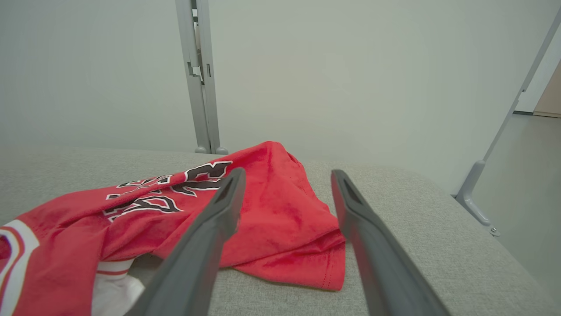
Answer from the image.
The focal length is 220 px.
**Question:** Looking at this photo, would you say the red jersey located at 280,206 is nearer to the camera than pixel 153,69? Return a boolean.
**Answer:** True

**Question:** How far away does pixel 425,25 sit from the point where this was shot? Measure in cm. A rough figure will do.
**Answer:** Approximately 57 cm.

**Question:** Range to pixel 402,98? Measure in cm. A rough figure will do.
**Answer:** I'd estimate 67 cm.

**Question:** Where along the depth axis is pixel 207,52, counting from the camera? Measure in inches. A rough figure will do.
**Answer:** Pixel 207,52 sits about 24 in away.

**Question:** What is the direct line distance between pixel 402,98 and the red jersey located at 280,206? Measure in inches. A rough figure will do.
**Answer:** Approximately 24 in.

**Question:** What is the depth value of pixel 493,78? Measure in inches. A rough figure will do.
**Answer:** Maybe 25 in.

